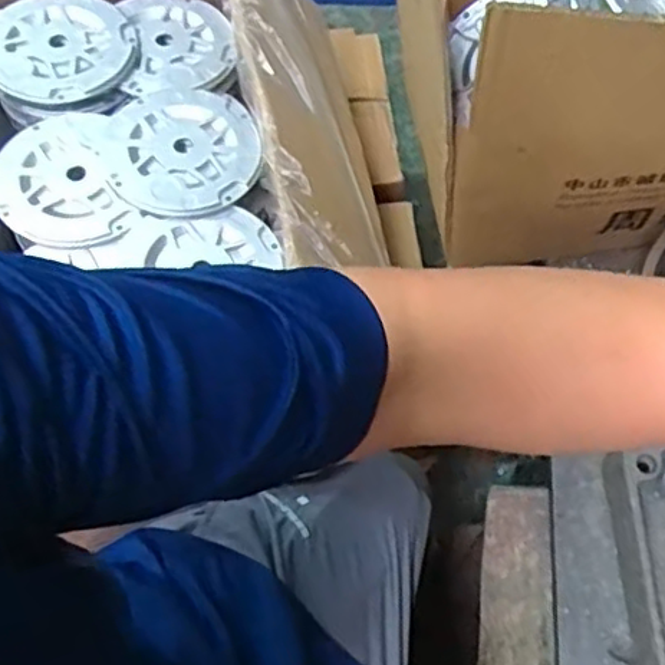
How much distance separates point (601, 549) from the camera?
0.670m

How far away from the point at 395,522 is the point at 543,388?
0.405 meters

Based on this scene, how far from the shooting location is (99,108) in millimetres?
765

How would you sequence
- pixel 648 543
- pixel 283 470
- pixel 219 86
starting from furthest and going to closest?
1. pixel 219 86
2. pixel 648 543
3. pixel 283 470

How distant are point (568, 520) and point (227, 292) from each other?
0.469 m

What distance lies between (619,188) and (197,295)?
0.490m

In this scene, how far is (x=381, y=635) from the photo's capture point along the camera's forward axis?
0.663 meters

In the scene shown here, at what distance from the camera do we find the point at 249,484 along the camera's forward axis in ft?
1.053

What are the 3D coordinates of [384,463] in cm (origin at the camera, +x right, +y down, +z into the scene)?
(4.8, 11.8, 74.7)

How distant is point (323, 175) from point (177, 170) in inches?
5.11

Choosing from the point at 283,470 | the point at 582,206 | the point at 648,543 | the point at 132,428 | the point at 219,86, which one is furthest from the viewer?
the point at 219,86

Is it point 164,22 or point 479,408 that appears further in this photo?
point 164,22

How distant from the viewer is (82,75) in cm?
76.6

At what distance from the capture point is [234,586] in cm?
59.9

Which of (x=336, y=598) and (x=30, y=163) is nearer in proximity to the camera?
(x=336, y=598)

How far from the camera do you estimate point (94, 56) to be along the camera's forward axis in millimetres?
774

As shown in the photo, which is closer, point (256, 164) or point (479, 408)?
point (479, 408)

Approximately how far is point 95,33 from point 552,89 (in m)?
0.444

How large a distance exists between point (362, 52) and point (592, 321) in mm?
746

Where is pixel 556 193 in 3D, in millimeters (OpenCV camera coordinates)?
(190, -118, 683)

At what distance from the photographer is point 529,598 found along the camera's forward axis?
97.5 centimetres

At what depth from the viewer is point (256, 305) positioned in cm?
30.7

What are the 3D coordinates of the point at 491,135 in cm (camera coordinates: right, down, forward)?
(12.5, -15.4, 63.0)
